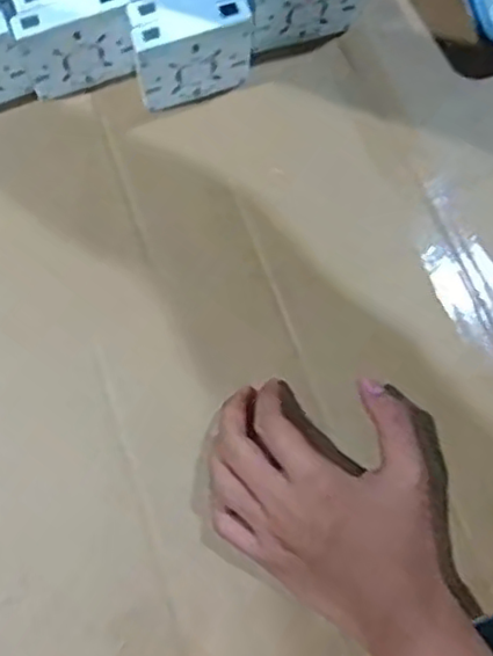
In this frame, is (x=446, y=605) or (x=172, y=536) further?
(x=172, y=536)

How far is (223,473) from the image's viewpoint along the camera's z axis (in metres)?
0.458

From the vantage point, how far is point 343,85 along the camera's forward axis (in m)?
0.556

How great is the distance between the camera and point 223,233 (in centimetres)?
53.5

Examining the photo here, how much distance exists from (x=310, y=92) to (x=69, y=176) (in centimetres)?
20.2

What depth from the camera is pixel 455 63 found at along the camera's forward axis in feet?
1.836

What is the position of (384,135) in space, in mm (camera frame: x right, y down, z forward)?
(108, -153, 555)

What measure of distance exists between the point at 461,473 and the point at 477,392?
5.8 cm

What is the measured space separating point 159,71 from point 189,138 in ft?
0.198

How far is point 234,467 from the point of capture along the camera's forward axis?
45.3 centimetres

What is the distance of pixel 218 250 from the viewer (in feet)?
1.743

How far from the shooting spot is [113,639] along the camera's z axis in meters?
0.473

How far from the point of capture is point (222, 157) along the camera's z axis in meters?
0.542

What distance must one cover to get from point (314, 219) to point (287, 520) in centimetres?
22.1

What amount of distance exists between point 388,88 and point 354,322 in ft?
0.645

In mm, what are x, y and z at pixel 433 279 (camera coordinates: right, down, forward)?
(137, -38, 540)

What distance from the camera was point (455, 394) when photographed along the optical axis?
525mm

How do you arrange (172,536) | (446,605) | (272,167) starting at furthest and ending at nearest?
(272,167)
(172,536)
(446,605)

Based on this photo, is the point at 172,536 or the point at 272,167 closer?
the point at 172,536

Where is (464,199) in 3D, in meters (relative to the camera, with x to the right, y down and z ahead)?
(0.164, -0.100, 0.548)

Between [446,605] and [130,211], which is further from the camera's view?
[130,211]

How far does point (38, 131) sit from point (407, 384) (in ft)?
1.100

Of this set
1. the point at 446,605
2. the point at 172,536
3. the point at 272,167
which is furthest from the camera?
the point at 272,167
